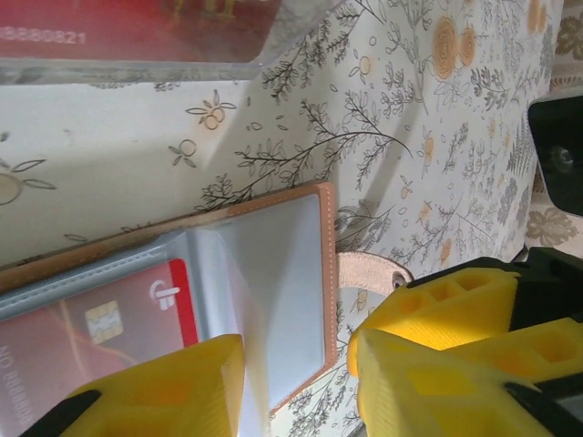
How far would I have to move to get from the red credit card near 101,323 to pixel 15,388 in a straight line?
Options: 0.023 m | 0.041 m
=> 0.023 m
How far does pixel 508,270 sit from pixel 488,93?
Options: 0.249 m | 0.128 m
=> 0.249 m
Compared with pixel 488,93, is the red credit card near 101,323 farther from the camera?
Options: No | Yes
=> No
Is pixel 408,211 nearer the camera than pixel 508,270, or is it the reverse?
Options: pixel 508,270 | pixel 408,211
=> pixel 508,270
